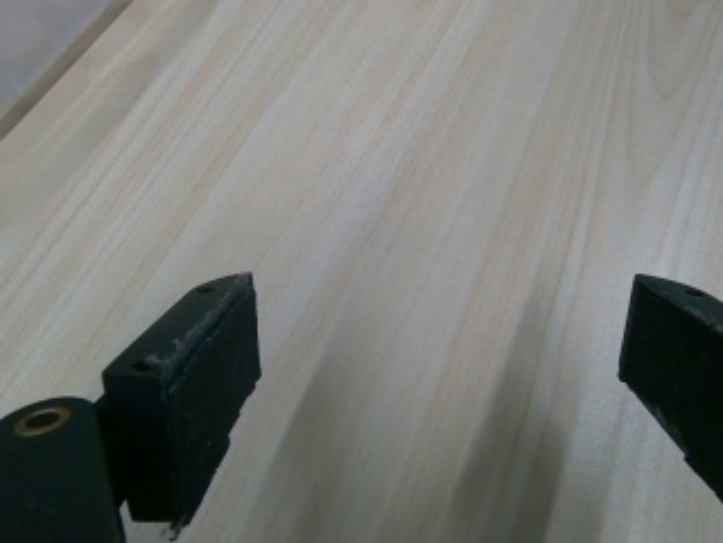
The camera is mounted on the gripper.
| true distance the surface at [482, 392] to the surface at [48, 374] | 0.11 m |
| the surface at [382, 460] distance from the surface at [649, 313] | 0.07 m |
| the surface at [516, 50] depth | 0.17 m |
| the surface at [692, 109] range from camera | 0.16 m |
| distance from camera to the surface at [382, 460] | 0.12 m |
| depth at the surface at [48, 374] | 0.13 m |
